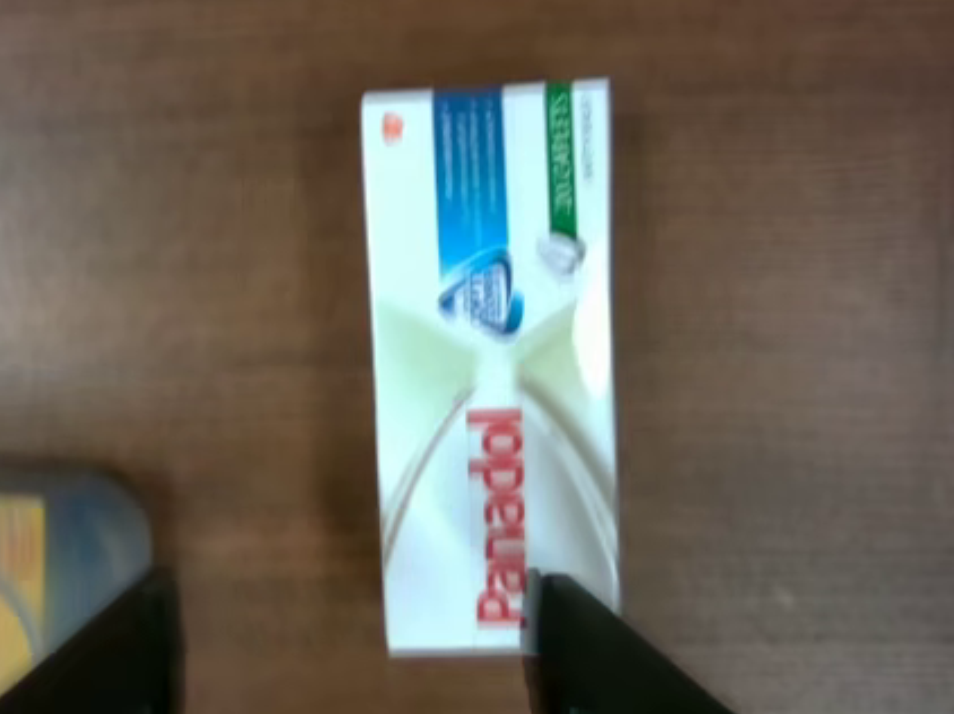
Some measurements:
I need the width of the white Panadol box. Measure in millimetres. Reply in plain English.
52 mm or so.
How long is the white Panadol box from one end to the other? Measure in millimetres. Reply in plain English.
About 122 mm, I think.
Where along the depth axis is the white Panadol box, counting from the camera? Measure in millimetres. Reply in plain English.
The white Panadol box sits about 159 mm away.
